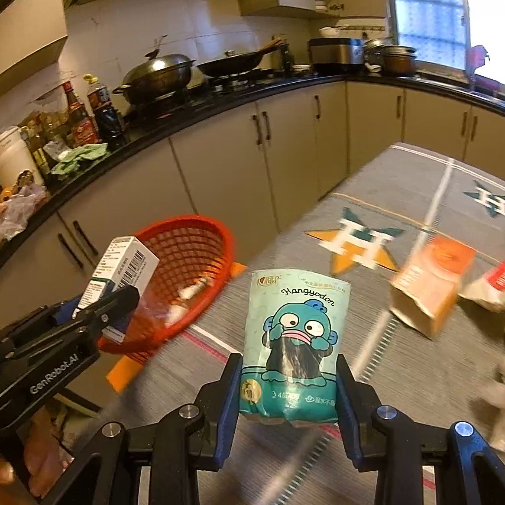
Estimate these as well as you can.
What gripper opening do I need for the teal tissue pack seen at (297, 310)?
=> It's about 4.1 cm across.
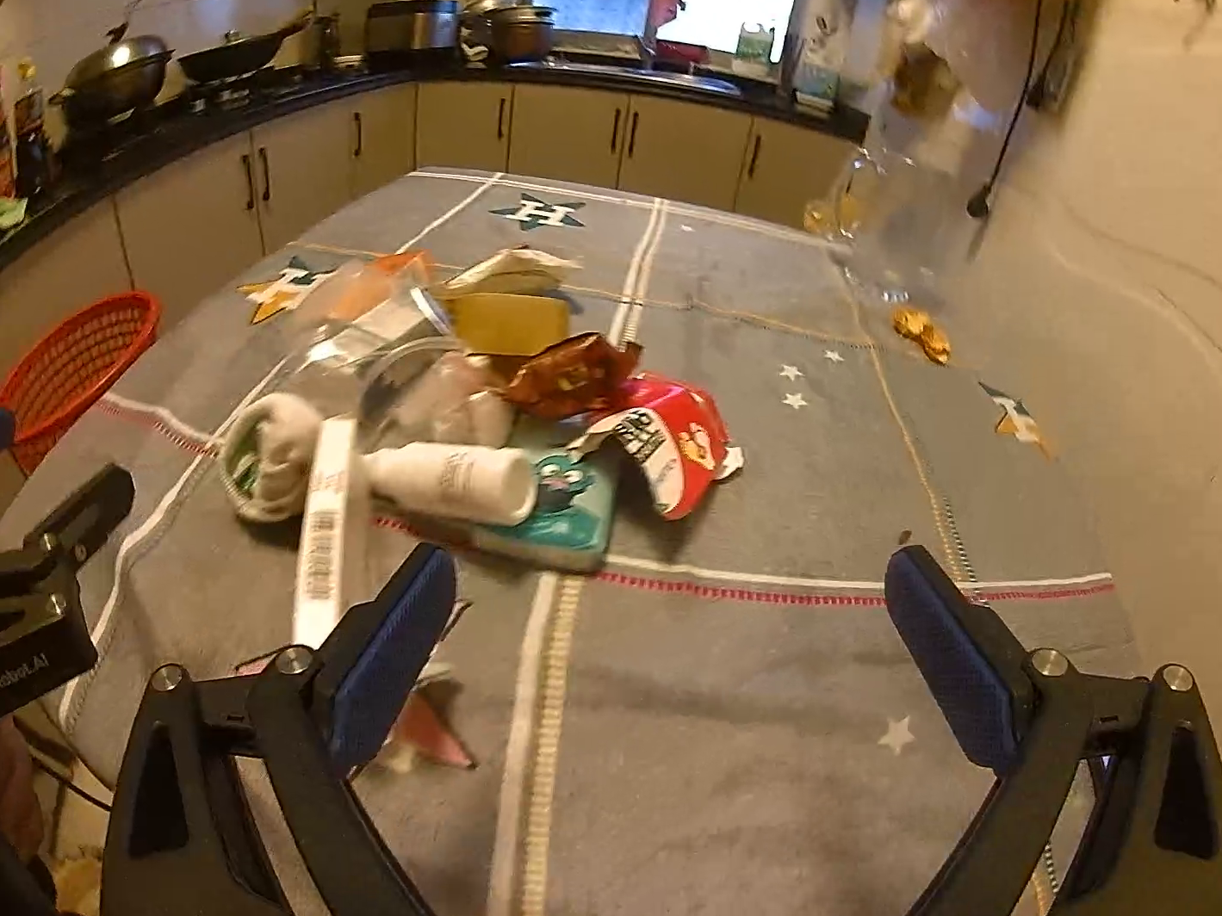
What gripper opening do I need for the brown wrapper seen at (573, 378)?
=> It's about 3.4 cm across.
